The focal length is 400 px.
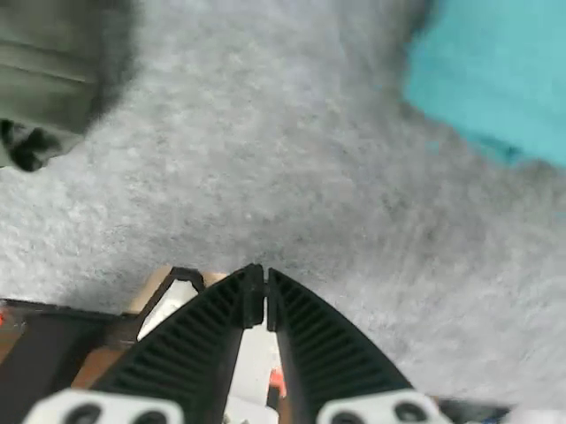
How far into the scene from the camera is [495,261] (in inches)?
7.92

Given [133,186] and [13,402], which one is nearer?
[133,186]

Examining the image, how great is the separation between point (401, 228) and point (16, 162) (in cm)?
17.3

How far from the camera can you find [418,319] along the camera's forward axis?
0.769ft

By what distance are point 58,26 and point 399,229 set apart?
158mm

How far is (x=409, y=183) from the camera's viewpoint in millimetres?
177

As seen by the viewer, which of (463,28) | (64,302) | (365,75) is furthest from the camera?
(64,302)

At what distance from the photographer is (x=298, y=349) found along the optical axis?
0.097m

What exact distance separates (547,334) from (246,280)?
7.95 inches

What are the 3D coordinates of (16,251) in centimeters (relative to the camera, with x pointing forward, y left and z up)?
(23.3, 16.1, -2.3)

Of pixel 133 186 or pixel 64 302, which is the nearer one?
pixel 133 186

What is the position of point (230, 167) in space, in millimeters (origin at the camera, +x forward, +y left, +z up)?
(182, 28, 21)

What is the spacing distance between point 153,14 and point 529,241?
0.624ft

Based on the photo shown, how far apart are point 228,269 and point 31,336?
0.460 feet

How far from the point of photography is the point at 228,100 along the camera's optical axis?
16.2 centimetres

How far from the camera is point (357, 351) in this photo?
94mm

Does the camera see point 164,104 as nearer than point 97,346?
Yes

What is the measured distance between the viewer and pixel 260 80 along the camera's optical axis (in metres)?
0.155

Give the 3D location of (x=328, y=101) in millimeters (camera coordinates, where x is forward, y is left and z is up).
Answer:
(158, -15, 44)

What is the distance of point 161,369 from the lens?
85 millimetres

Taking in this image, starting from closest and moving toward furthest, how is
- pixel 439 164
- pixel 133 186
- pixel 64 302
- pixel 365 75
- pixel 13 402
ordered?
pixel 365 75 → pixel 439 164 → pixel 133 186 → pixel 13 402 → pixel 64 302

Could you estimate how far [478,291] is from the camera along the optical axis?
21.6cm
